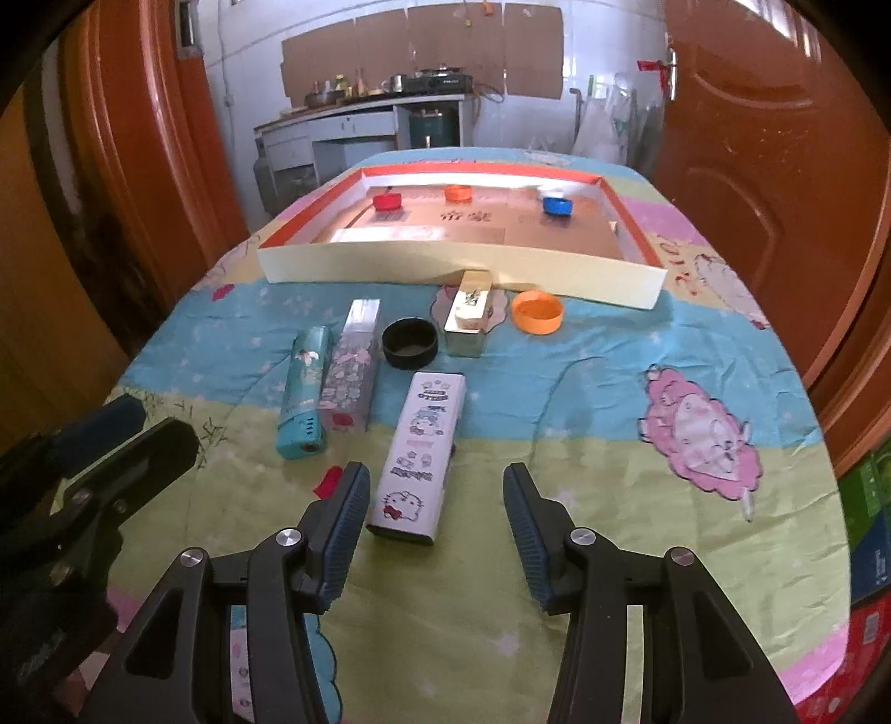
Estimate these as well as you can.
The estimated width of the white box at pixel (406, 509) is 25 millimeters.
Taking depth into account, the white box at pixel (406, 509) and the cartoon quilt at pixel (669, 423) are 132 millimeters apart.
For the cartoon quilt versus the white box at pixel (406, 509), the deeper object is the cartoon quilt.
